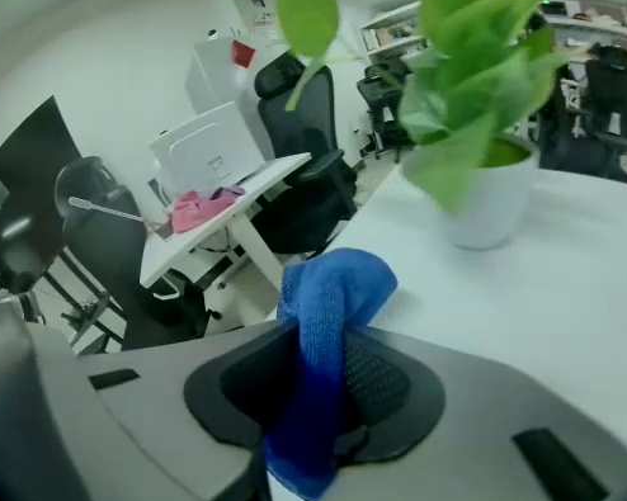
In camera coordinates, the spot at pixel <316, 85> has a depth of 70.4 cm.
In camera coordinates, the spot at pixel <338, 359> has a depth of 9.3 cm.
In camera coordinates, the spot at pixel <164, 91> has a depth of 96.1 cm.
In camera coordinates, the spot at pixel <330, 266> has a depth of 11.4 cm.
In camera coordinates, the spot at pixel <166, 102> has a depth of 101.1 cm.
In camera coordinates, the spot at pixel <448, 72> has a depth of 8.0 cm.
